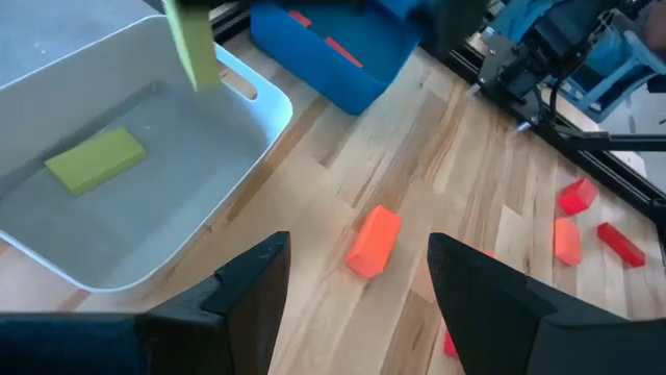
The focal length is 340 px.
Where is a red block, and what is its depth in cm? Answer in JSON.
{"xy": [614, 239], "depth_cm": 50.6}
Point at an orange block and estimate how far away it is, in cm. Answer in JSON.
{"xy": [368, 254], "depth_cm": 30.3}
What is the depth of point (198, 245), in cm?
27.7
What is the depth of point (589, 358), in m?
0.049
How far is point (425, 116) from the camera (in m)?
0.479
